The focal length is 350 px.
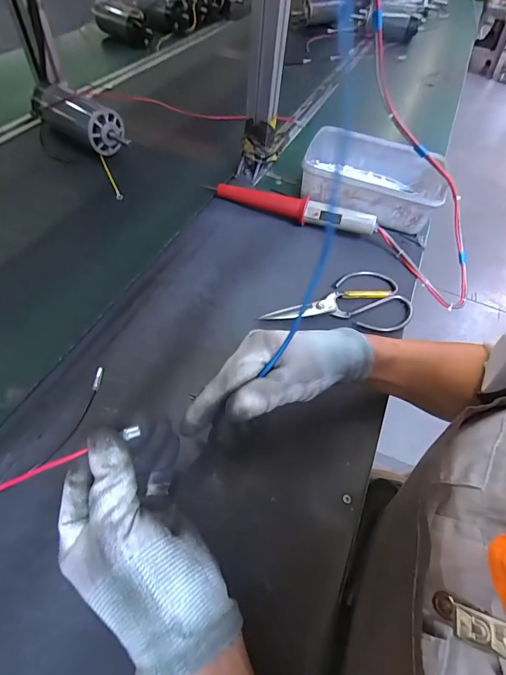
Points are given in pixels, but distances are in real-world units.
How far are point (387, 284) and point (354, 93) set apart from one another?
0.761m

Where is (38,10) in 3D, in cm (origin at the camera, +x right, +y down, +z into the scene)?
(-38.2, -58.2, 63.0)

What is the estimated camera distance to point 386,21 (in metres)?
1.187

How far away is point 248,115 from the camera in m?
0.578

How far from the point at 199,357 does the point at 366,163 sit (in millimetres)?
502

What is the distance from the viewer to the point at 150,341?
16.04 inches

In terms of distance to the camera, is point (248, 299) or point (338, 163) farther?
point (338, 163)

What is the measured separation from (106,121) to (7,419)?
1.741 feet

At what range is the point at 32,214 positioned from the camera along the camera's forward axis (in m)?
0.575

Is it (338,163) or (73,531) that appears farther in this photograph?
(338,163)

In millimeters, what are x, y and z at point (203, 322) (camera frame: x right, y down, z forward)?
(-61, -19, 437)

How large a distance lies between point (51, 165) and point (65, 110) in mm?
108

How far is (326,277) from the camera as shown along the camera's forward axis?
49.5 cm

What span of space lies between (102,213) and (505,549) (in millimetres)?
606

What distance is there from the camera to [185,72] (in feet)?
3.367

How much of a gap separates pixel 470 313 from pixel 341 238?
4.065 feet

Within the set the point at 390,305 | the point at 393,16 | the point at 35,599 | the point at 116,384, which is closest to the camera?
the point at 35,599

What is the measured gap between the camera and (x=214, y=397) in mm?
270

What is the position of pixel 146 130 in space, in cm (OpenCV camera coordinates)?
(-20.4, -39.5, 67.5)

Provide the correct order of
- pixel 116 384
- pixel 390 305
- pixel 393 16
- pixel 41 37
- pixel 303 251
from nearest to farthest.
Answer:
pixel 116 384, pixel 390 305, pixel 303 251, pixel 41 37, pixel 393 16

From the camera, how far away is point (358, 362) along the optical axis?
30.5 centimetres

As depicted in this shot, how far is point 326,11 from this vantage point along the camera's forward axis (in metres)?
1.318

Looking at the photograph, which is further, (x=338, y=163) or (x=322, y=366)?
(x=338, y=163)
